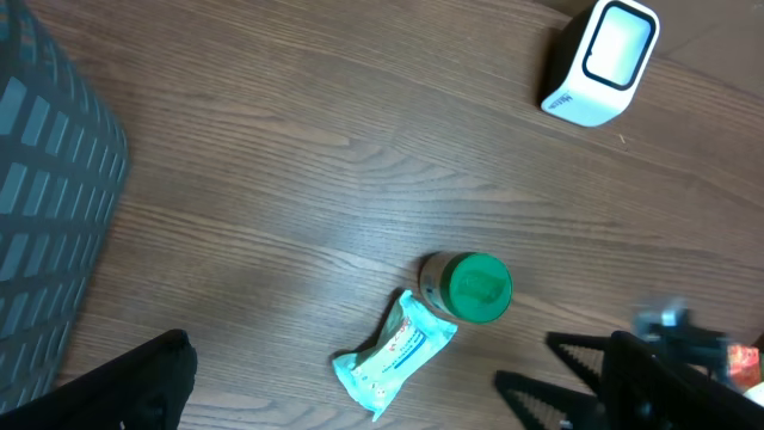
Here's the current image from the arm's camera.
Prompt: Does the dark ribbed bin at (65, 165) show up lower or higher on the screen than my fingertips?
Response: The dark ribbed bin at (65, 165) is higher in the 2D image.

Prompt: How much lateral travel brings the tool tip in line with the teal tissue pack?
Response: Looks like 1.1 cm to the left.

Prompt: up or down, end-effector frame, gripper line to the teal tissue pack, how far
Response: Looks like 23.4 cm down.

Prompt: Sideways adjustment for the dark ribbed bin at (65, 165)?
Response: 20.9 cm to the left to line up with the dark ribbed bin.

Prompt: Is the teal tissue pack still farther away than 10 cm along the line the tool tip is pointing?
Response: Yes

